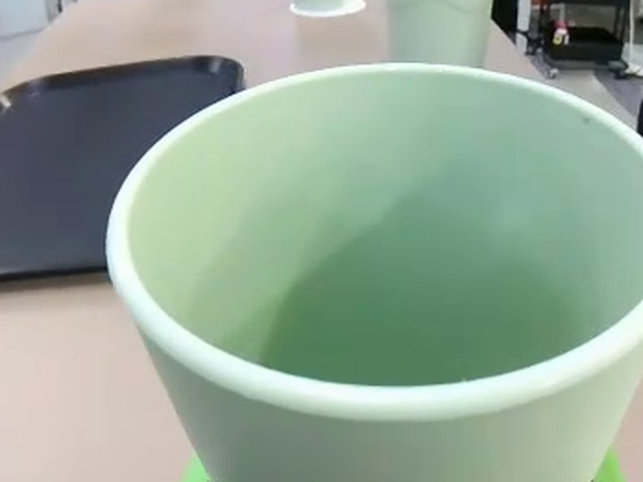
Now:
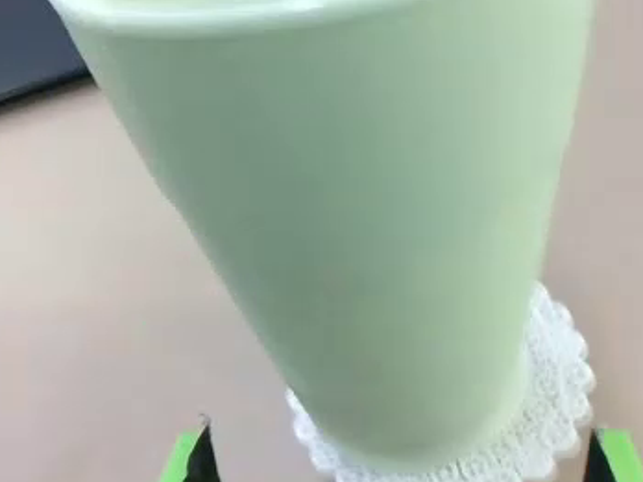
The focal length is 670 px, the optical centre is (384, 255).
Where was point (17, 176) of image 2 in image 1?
[35, 366]
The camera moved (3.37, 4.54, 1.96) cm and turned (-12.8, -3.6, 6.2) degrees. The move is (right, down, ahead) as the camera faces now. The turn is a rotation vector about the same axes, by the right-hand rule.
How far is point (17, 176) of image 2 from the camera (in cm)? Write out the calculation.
Same point in image 1: (35, 366)
Lens distortion: too large to triangulate
Depth ≈ 31.4 cm
